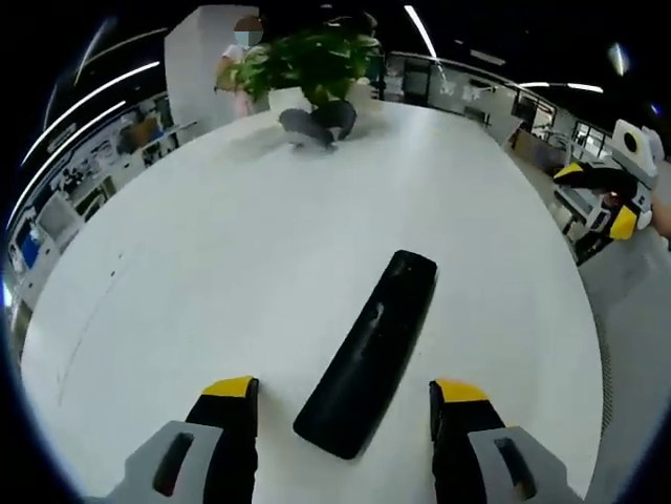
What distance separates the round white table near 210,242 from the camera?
From the look of it, the round white table near 210,242 is 8.1 inches from the camera.
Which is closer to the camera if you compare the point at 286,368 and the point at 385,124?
Of the point at 385,124 and the point at 286,368, the one nearer the lens is the point at 286,368.
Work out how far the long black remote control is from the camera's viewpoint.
The distance from the camera to the long black remote control comes out to 4.8 inches.
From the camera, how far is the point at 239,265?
In camera coordinates, the point at 239,265 has a depth of 7.3 inches.
